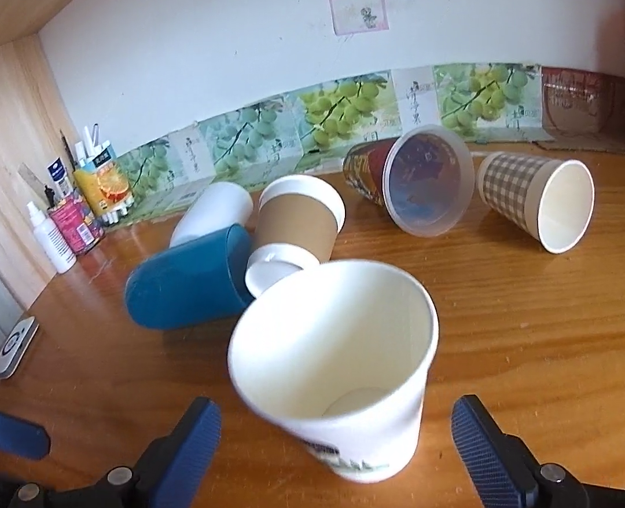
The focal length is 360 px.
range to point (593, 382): 14 cm
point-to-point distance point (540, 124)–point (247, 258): 46 cm
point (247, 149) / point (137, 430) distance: 45 cm
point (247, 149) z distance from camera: 55 cm
